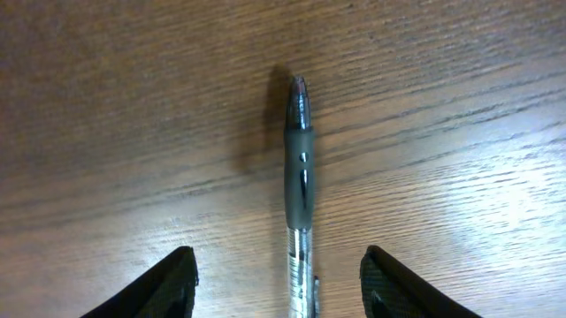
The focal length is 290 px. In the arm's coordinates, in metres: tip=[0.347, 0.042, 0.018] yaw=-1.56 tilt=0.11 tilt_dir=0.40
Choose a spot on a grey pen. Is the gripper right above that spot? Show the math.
Grey pen: pixel (299, 132)
Spot straight below the gripper: (284, 224)
Error right in the picture ≈ 0.004 m
Error up in the picture ≈ 0.039 m
Picture right, in the arm's axes = (cos(yaw), sin(yaw)) = (cos(-1.56), sin(-1.56)) = (0.011, -1.000)
Picture up, in the arm's axes = (-sin(yaw), cos(yaw)) = (1.000, 0.011)
Move = error right × picture right + error up × picture up = 0.004 × (0.011, -1.000) + 0.039 × (1.000, 0.011) = (0.039, -0.004) m
Goal = tip + move = (0.347, 0.042) + (0.039, -0.004) = (0.386, 0.038) m
Length of the move = √(0.039² + (-0.004)²) = 0.039 m
Lined up (within 0.02 m)? 0.039 ≥ 0.02, so no
